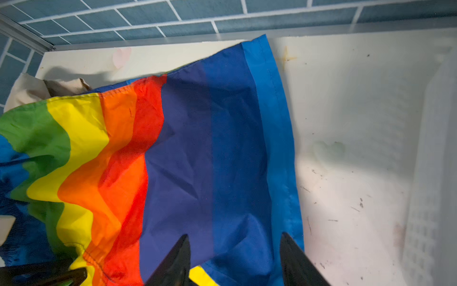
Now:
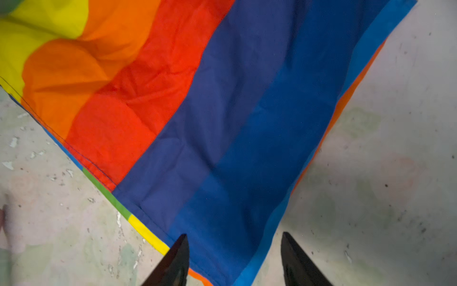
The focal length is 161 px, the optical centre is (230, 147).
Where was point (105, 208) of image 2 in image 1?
out of view
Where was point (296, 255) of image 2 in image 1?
on the gripper
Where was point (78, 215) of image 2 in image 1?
out of view
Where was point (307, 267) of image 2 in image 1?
on the gripper
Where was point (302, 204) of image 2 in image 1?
out of view
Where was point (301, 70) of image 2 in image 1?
out of view
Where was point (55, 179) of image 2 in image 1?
out of view
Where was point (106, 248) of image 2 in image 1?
out of view
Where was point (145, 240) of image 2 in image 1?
out of view
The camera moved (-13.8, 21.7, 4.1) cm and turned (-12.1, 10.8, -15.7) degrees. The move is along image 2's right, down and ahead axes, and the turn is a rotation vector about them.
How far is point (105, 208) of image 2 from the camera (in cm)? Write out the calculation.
Same point in image 1: out of view, so can't triangulate
Depth by eye ≈ 17.0 cm
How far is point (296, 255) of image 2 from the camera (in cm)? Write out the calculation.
Same point in image 1: it moves with the camera, so can't triangulate
Depth by eye ≈ 7.3 cm
